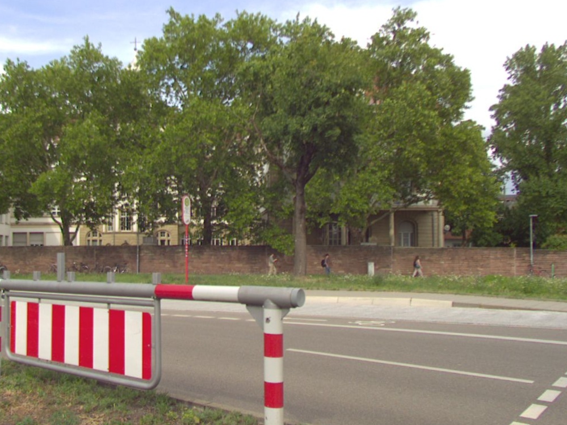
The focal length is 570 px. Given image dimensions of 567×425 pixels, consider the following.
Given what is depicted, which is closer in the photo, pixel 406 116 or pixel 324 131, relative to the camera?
pixel 324 131

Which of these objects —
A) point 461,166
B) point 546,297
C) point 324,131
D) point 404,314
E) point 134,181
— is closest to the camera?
point 404,314

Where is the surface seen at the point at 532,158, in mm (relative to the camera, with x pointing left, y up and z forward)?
(-24007, 5119, 61237)

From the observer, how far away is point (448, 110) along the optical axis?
41.1 m

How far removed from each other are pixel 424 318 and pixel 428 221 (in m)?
46.8

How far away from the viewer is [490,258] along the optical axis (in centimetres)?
4468

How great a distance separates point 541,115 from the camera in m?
58.9

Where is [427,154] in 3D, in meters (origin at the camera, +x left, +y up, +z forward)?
(-8.92, 3.54, 38.45)

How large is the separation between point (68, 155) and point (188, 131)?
340 inches

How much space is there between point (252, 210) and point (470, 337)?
30.7 meters

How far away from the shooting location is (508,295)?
54.9 ft

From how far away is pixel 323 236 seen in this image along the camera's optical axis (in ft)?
180

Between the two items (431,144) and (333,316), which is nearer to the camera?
(333,316)

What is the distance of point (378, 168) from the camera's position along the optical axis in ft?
128

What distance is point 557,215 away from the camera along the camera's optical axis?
6058cm

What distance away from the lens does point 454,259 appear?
145 feet

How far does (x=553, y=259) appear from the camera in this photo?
46.4 metres

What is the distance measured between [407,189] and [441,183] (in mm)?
6481

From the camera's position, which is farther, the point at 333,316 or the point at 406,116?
the point at 406,116

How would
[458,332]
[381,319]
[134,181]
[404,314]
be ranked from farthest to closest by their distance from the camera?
[134,181]
[404,314]
[381,319]
[458,332]

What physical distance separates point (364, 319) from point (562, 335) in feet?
11.8

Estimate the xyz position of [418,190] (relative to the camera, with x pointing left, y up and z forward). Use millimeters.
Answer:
(-10857, 1706, 49526)

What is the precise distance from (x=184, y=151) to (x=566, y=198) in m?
40.3
